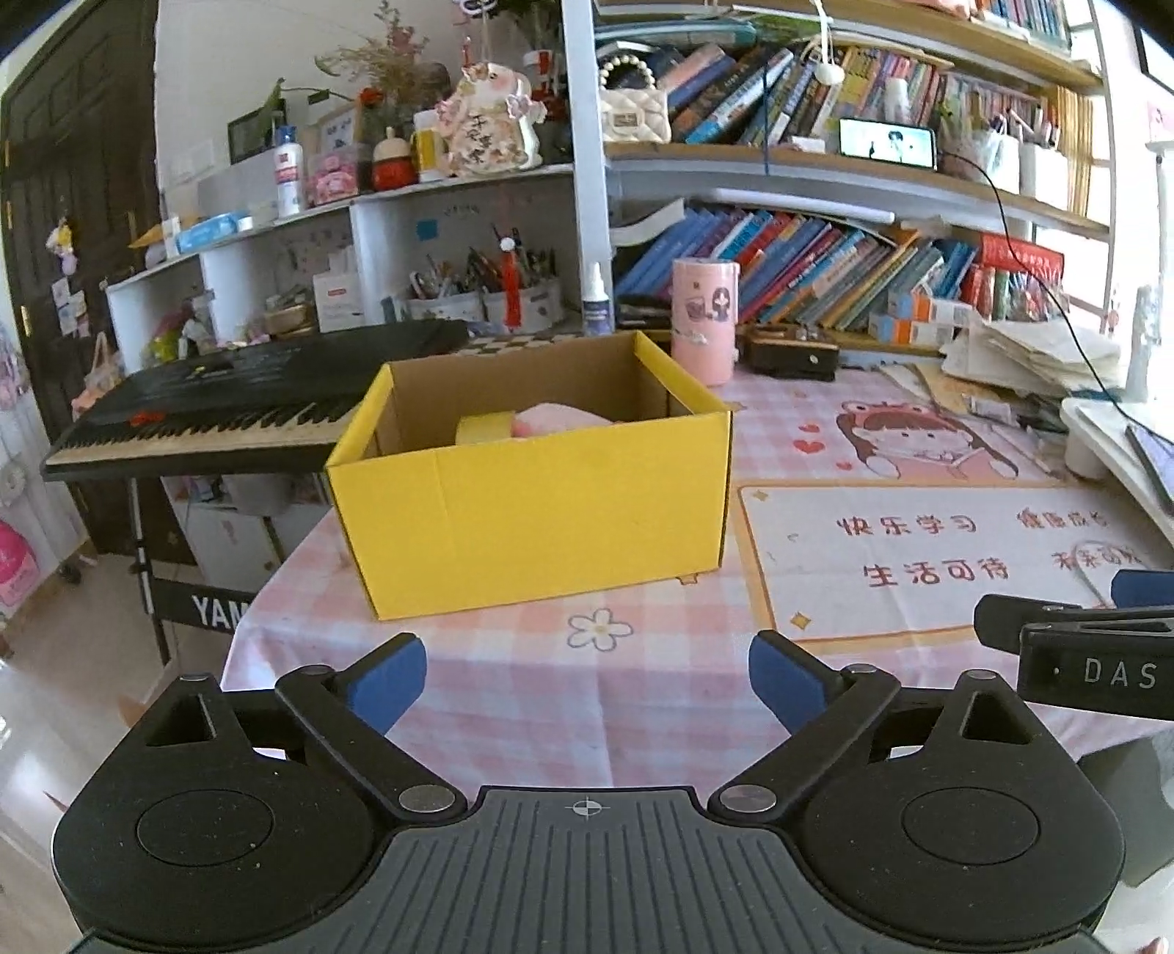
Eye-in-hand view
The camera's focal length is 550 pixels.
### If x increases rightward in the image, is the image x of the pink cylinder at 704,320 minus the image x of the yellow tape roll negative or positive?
positive

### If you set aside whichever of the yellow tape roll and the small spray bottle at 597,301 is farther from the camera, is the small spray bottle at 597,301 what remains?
no

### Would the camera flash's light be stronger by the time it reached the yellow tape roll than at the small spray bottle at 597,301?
yes

